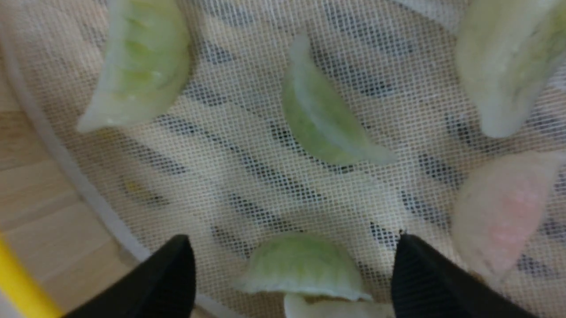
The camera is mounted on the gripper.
1. Could you estimate how far the point at x=522, y=54 is from the camera (cm)? Number only.
10
2. How far back from the lens is the point at x=65, y=194 (cm)? Number only.
13
3. Report the point-to-point distance between the point at x=428, y=28 and the point at x=65, y=194. Measure in cm. Number only.
13
4. Relative to the point at x=506, y=117, how far back does the point at x=38, y=147 sit (cm)? Number only.
3
5. how far is the point at x=38, y=147 from the point at x=522, y=54 in real life
Measure in cm. Number only.
15
6. From this vantage point, how far off is the point at x=428, y=28 (cm)? Number only.
12
